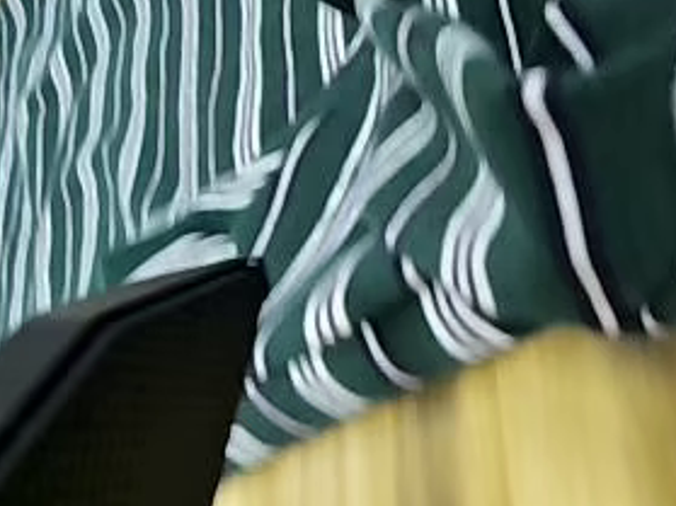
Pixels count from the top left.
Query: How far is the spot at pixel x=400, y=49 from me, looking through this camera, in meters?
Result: 0.153 metres
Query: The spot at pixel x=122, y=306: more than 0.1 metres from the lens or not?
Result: No
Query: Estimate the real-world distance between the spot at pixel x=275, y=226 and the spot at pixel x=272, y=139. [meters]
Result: 0.024 metres
